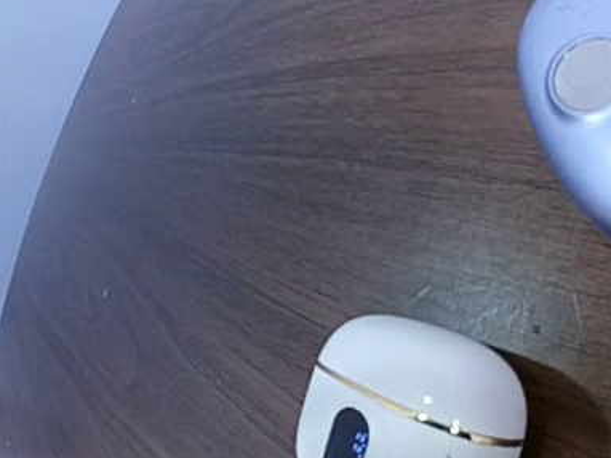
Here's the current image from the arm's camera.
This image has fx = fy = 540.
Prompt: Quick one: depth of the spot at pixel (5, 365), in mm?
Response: 487 millimeters.

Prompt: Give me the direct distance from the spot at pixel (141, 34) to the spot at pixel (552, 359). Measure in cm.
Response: About 44.2 centimeters.

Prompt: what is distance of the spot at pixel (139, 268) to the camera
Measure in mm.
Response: The camera is 264 millimeters from the spot at pixel (139, 268).

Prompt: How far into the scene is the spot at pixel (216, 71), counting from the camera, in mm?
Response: Estimated at 272 millimeters.

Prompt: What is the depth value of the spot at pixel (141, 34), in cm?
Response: That's 44.3 centimeters.

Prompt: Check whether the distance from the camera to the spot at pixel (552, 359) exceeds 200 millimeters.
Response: no

